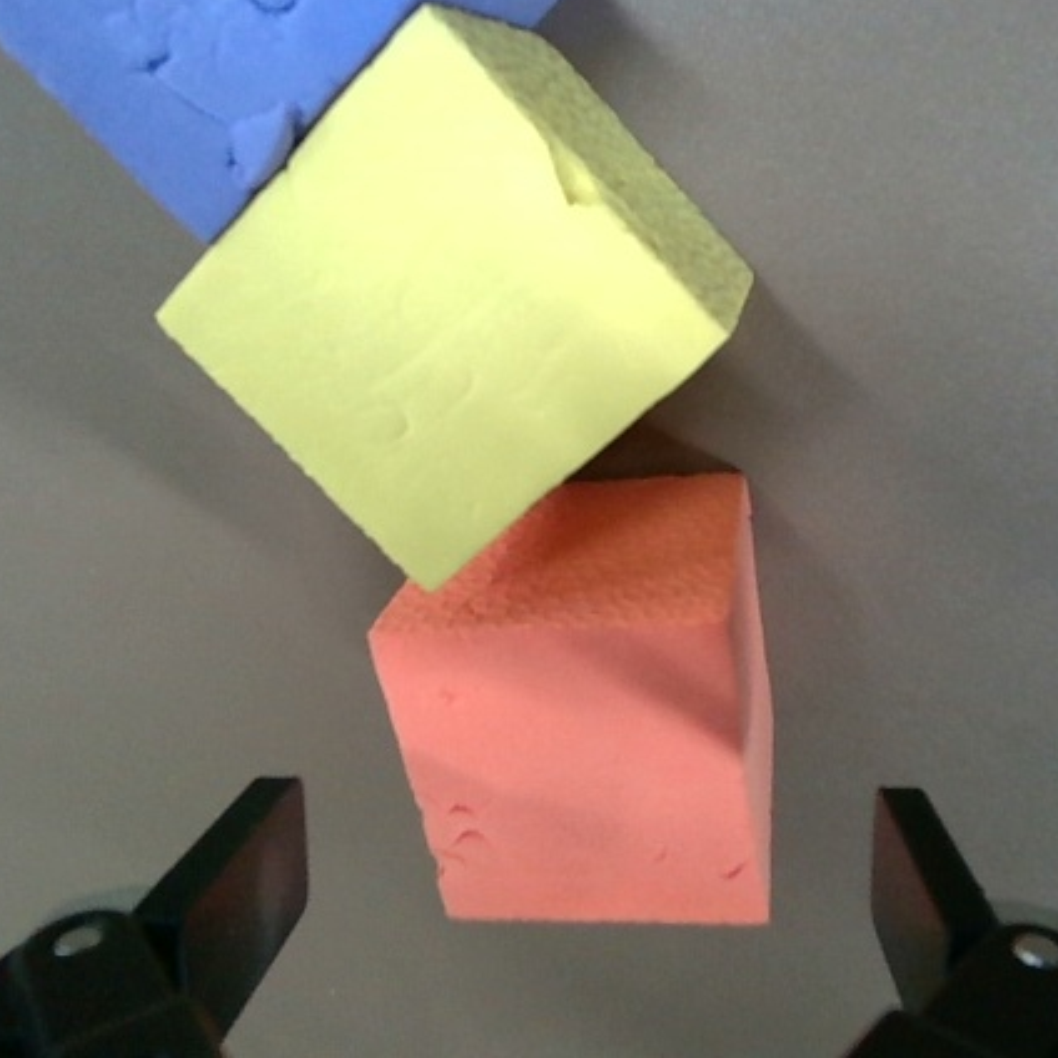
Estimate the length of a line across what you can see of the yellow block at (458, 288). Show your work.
Real size ≈ 5.7 cm
Edges: (307, 138), (611, 441)
Apparent size = √((611 − 307)² + (441 − 138)²) = 429 px
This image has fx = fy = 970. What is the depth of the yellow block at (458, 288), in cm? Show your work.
Distance = focal length × real size ÷ apparent size = 970 × 5.7 ÷ 429 = 12.9 cm
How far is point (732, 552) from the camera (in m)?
0.17
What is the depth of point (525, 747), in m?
0.16
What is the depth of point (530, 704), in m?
0.15
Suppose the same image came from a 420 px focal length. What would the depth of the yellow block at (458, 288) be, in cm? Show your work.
Distance = focal length × real size ÷ apparent size = 420 × 5.7 ÷ 429 = 5.6 cm
